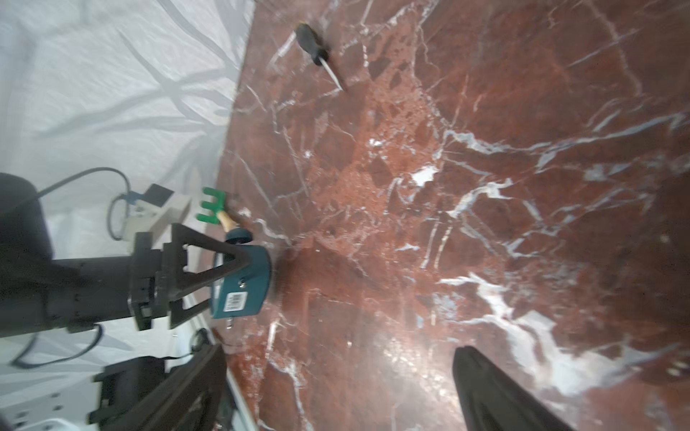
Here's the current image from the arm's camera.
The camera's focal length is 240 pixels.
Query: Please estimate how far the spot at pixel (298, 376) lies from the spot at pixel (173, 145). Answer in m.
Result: 0.582 m.
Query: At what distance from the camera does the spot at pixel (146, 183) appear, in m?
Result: 0.575 m.
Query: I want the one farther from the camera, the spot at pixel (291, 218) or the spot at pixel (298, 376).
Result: The spot at pixel (291, 218).
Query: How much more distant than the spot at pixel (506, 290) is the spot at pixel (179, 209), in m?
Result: 0.145 m.
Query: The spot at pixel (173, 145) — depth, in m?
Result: 0.592 m.
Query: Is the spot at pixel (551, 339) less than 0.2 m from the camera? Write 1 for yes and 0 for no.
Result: 1
